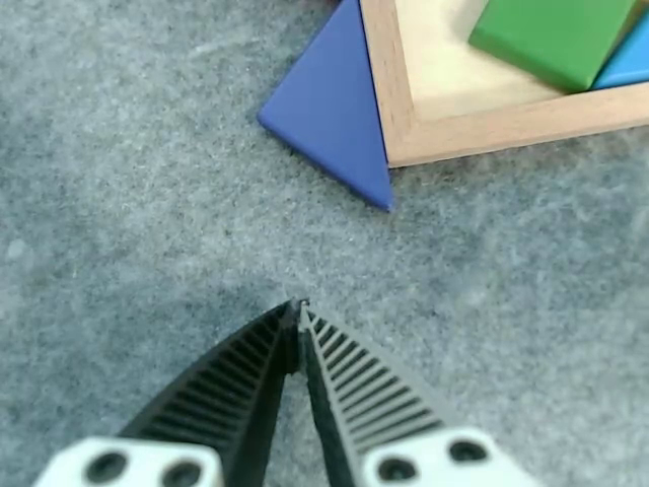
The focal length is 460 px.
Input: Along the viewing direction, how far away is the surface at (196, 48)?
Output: Close to 14.2 centimetres.
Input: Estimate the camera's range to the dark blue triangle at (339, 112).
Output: 12.8 centimetres, roughly.
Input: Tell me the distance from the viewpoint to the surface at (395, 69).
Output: Around 12.7 centimetres.
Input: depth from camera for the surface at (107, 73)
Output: It's 14.3 centimetres away.
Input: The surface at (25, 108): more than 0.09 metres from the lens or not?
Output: Yes.
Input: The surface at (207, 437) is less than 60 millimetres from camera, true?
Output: No.
